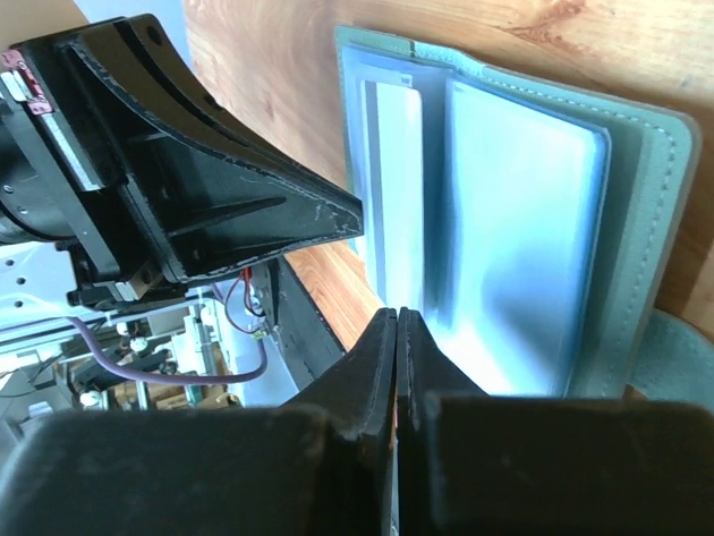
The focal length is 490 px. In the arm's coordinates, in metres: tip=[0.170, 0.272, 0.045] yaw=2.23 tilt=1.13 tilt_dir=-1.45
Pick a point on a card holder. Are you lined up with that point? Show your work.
Card holder: pixel (660, 357)
Where the gripper would land if it went straight down: (448, 300)
Error right in the picture ~ 0.068 m
Error up in the picture ~ 0.014 m (as if seen from straight overhead; perspective puts the point's pixel below the landing spot)
Picture right, in the arm's axes = (cos(yaw), sin(yaw)) = (cos(2.23), sin(2.23)) = (-0.612, 0.790)
Picture up, in the arm's axes = (-sin(yaw), cos(yaw)) = (-0.790, -0.612)
Move = error right * picture right + error up * picture up = 0.068 * (-0.612, 0.790) + 0.014 * (-0.790, -0.612) = (-0.053, 0.045) m
Goal = tip + move = (0.170, 0.272) + (-0.053, 0.045) = (0.117, 0.317) m
Length of the move = sqrt((-0.053)**2 + 0.045**2) = 0.070 m
Lined up (within 0.02 m)? 0.070 >= 0.02, so no
